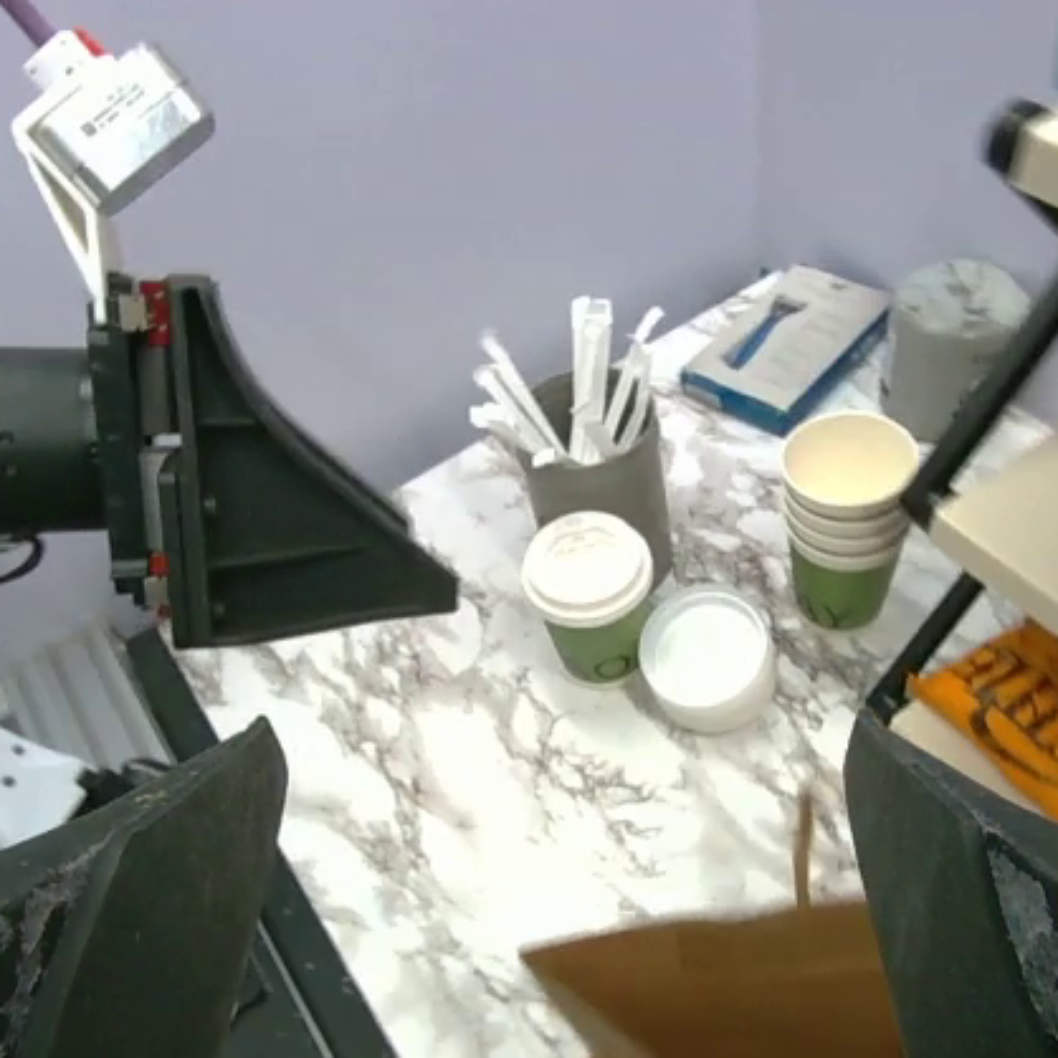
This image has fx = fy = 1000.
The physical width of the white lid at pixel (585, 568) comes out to 87mm.
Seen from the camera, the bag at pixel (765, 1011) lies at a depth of 409mm.
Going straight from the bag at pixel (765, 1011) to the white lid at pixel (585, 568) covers 332mm.
